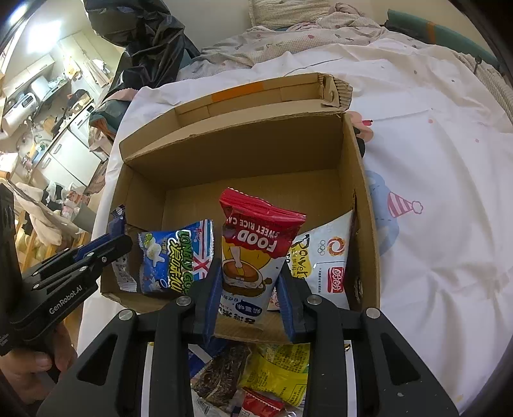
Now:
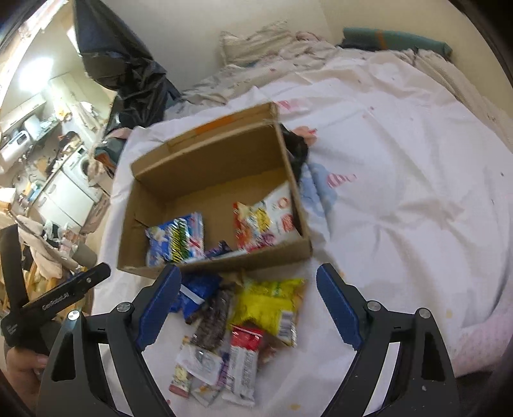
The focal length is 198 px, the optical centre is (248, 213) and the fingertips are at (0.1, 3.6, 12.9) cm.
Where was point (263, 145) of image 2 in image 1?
[317, 139]
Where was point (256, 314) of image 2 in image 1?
[277, 389]
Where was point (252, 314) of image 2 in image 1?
[273, 388]
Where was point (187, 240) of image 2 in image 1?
[191, 259]
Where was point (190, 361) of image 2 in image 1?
[195, 409]
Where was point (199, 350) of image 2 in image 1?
[204, 401]
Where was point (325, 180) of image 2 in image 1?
[385, 203]
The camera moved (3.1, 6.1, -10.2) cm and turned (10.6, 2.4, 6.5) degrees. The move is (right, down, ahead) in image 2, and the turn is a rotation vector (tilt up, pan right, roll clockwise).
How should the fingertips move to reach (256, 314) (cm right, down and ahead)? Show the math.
Match in image 1: (277, 389)
Lens distortion: too large to triangulate
Depth by eye ~ 19.5 cm
Right of the camera ~ 0.8 cm
Down from the camera ~ 10.9 cm
Offset = (right, down, depth) - fingertips = (0.8, 10.9, 19.5) - (0.1, 3.6, 12.9) = (0.7, 7.3, 6.6) cm
Between the fingers? no
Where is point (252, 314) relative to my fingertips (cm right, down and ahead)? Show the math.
Match in image 1: (273, 388)
Lens distortion: too large to triangulate
Depth by eye ~ 19.6 cm
Right of the camera ~ 0.5 cm
Down from the camera ~ 11.0 cm
Offset = (right, down, depth) - fingertips = (0.5, 11.0, 19.6) - (0.1, 3.6, 12.9) = (0.4, 7.4, 6.7) cm
Between the fingers? no
